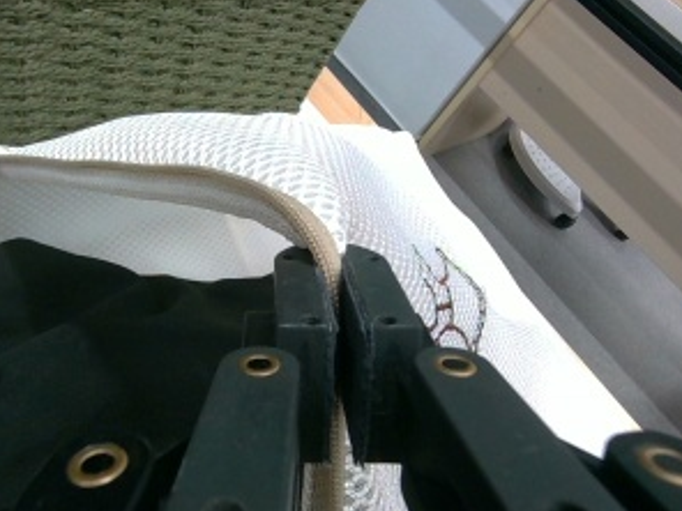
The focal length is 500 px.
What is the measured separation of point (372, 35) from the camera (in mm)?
1533

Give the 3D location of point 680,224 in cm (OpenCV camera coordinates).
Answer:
(76.9, -7.1, 123.4)

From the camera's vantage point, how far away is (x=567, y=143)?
4.388 ft

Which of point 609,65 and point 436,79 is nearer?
point 609,65

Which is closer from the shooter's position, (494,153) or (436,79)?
(436,79)

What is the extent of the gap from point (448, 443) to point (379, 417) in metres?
0.019

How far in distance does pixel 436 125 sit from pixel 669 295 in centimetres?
108.5

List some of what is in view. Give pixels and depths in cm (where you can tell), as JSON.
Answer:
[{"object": "wooden cabinet", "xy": [627, 171], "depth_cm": 127.0}, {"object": "black cloth", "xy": [49, 311]}]

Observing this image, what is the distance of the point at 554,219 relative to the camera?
1825 mm

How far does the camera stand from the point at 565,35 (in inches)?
49.54

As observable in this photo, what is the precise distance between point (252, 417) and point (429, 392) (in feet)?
0.078

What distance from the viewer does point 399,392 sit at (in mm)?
79

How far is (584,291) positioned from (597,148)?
0.544 meters

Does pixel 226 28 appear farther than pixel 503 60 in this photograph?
No

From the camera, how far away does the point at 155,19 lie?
0.255 meters

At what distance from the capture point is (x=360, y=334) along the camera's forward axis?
0.082 metres

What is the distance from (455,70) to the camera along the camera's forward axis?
142.2cm

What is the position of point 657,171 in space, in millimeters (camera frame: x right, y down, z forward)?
(718, -193, 1230)
